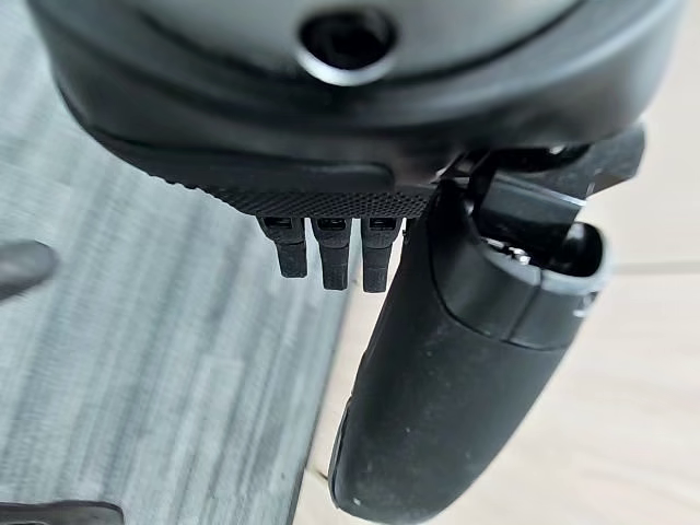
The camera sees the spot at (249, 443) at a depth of 656 millimetres.
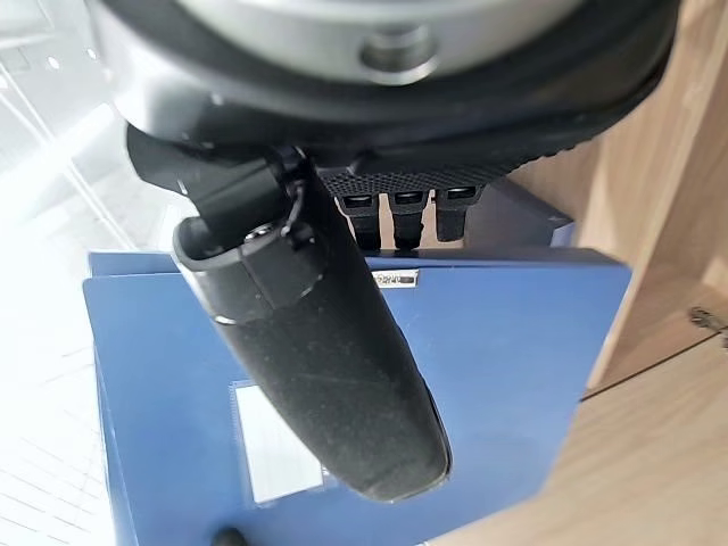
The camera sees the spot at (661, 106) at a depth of 321 millimetres.
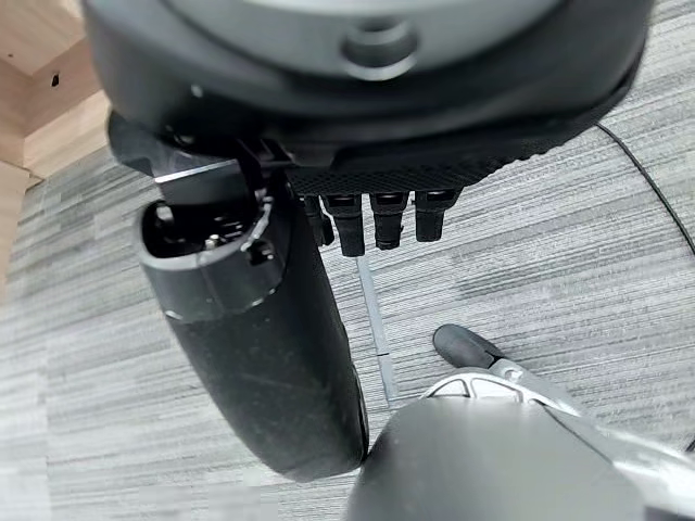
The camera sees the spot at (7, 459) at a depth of 1022 millimetres.
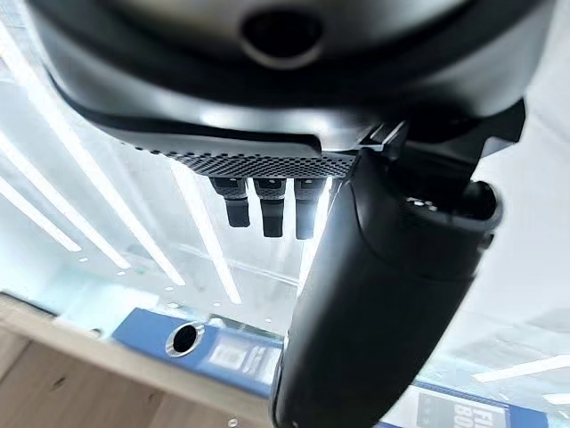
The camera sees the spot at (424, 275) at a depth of 54 millimetres.
